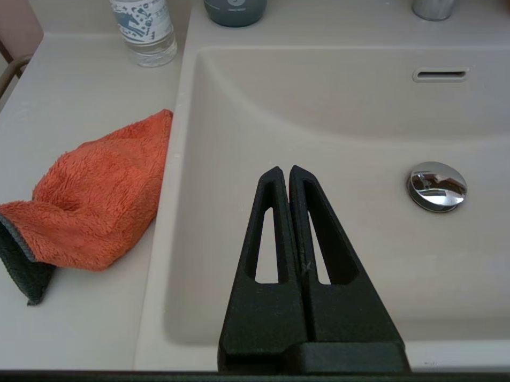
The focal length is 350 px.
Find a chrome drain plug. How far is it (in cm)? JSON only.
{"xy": [436, 186], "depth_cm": 41.1}
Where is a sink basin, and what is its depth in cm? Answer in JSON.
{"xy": [340, 120], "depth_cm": 48.3}
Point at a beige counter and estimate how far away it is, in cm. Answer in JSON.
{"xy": [62, 93], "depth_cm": 49.9}
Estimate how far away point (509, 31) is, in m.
0.45
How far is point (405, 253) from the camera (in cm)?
36.9
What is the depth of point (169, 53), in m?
0.52
